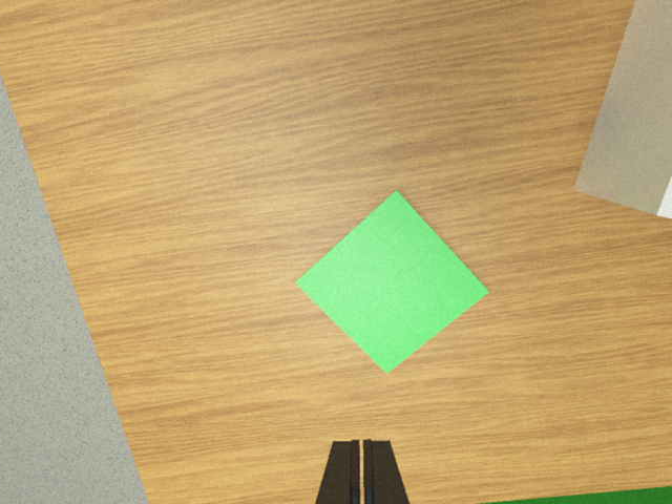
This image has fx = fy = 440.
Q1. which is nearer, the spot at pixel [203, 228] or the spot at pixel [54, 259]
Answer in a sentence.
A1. Of the spot at pixel [203, 228] and the spot at pixel [54, 259], the shallower in depth is the spot at pixel [203, 228].

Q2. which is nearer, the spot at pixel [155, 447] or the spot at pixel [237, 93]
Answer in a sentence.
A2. Of the spot at pixel [155, 447] and the spot at pixel [237, 93], the shallower in depth is the spot at pixel [237, 93].

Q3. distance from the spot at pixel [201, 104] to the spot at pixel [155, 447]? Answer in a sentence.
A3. As the crow flies, the spot at pixel [201, 104] to the spot at pixel [155, 447] is 233 millimetres.

